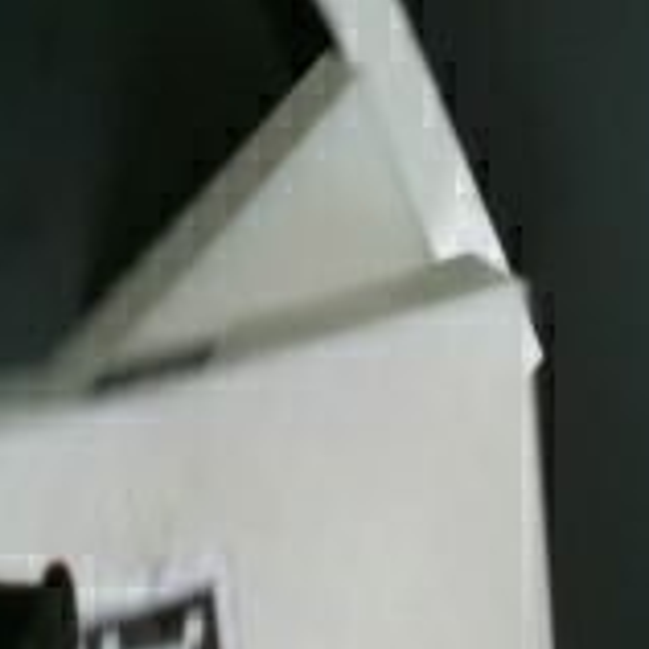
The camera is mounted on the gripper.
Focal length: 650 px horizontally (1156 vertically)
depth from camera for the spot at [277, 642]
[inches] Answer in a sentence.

The spot at [277, 642] is at a depth of 3.9in.

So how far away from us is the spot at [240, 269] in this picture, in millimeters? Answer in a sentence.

The spot at [240, 269] is at a depth of 126mm.

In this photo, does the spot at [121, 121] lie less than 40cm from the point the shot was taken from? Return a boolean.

True

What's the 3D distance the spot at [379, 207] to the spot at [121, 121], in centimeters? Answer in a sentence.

The segment joining the spot at [379, 207] and the spot at [121, 121] has a length of 15.9cm.

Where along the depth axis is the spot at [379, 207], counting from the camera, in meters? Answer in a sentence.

The range from the camera to the spot at [379, 207] is 0.126m.

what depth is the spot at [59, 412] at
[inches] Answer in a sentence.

The spot at [59, 412] is at a depth of 3.8in.

